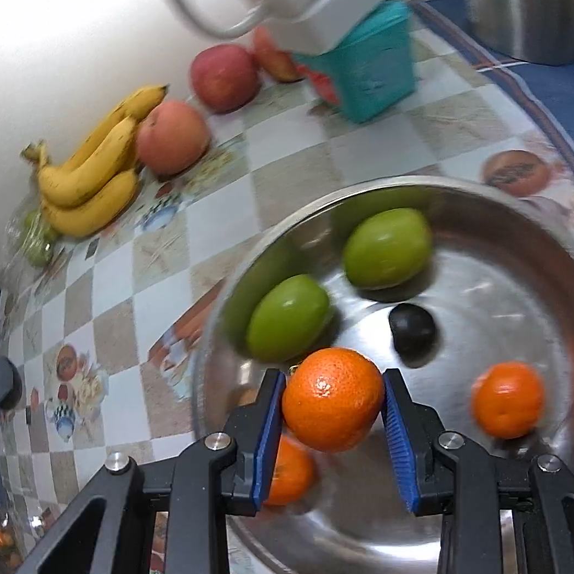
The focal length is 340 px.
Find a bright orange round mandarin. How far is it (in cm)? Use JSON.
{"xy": [332, 399], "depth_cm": 9.5}
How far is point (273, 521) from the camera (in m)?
0.15
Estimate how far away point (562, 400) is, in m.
0.14
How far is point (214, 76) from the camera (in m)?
0.26
